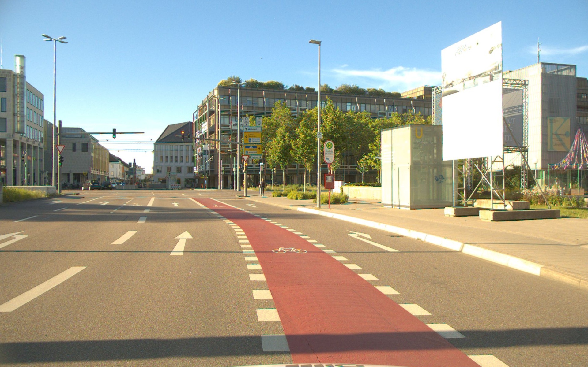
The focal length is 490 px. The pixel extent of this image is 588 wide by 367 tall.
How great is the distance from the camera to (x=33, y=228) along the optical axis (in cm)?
1468

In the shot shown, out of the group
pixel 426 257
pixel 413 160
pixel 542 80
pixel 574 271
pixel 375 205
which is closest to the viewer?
pixel 574 271

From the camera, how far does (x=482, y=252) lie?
35.3 ft

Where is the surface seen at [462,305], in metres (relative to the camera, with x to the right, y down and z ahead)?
(2.10, 1.52, 6.33)

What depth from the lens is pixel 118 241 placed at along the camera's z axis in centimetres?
1213

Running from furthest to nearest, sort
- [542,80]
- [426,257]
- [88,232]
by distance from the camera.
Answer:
[542,80], [88,232], [426,257]

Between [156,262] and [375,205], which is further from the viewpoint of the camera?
[375,205]

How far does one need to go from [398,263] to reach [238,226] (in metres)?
8.28

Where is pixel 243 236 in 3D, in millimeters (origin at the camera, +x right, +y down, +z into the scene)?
(-1542, 1477, 13702)

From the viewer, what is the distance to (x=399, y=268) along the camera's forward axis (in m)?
8.95

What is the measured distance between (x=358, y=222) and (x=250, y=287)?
1252 cm

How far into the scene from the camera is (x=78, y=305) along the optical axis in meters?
6.00

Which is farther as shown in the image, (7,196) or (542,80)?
(542,80)

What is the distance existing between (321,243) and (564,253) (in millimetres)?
5368

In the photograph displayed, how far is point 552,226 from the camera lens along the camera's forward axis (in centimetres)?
1569

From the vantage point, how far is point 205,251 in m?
10.6

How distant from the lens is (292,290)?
23.1ft

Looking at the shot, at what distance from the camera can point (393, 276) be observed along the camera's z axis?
26.8 feet

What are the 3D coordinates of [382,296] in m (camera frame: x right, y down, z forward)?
(1.13, 1.50, 6.70)

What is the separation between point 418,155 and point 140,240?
1688cm

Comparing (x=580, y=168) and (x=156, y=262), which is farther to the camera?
(x=580, y=168)

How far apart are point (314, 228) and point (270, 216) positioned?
542 centimetres

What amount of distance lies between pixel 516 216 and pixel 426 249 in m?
8.62
